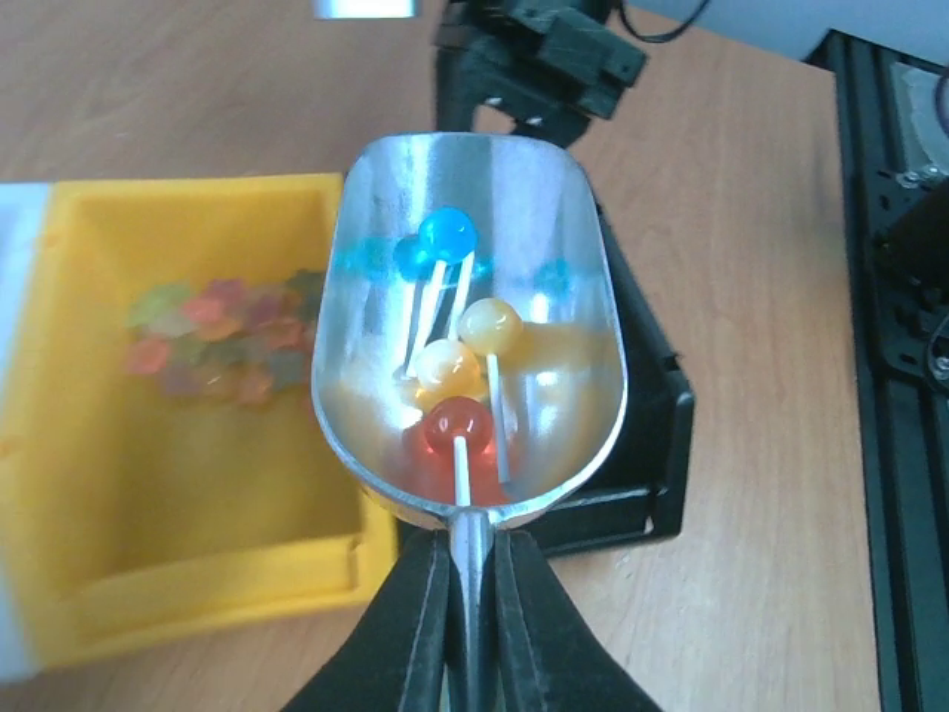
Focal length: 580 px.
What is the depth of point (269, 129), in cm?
38.6
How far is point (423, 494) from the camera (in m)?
0.106
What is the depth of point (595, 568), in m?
0.269
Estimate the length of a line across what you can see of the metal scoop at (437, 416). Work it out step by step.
Actual size ≈ 5.3 cm
Edge pixels: (315, 403), (615, 437)
Size in pixels = √((615 - 315)² + (437 - 403)²) = 302 px
